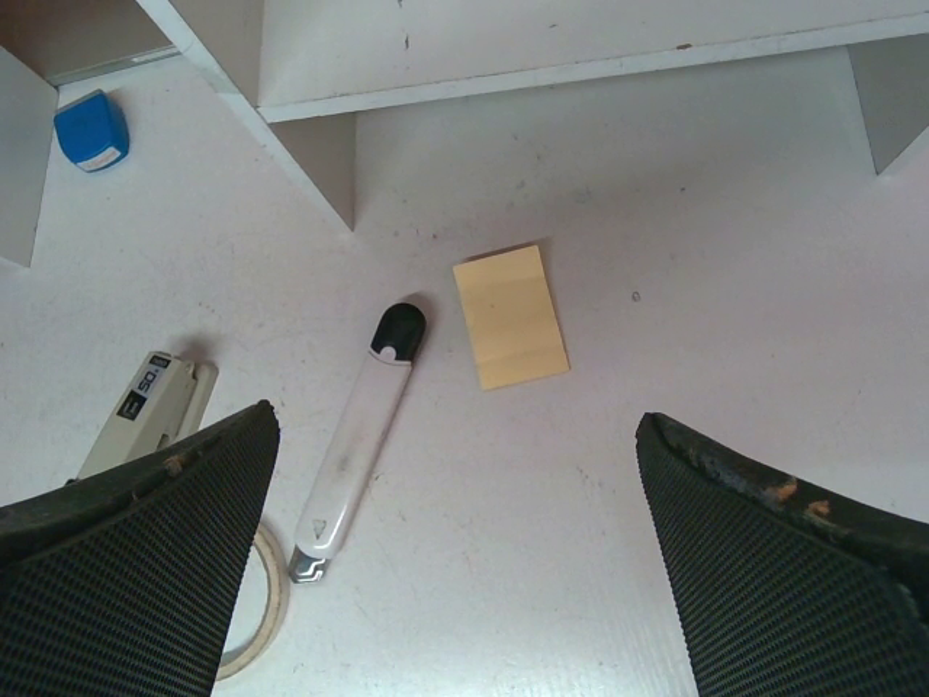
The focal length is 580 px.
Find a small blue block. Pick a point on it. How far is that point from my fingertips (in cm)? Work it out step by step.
Where the fingertips would meet: at (456, 421), depth ≈ 14.9 cm
Small blue block: at (93, 132), depth ≈ 40.5 cm
Forward = object depth - fingertip depth = 40.5 - 14.9 = 25.6 cm
Right of the fingertips ≈ -26.1 cm
Down from the fingertips ≈ -17.5 cm
Straight-line distance = √(forward² + right² + down²) = √(25.6² + (-26.1)² + (-17.5)²) = 40.5 cm
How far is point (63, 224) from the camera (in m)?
0.41
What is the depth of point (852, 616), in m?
0.07
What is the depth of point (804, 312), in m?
0.31
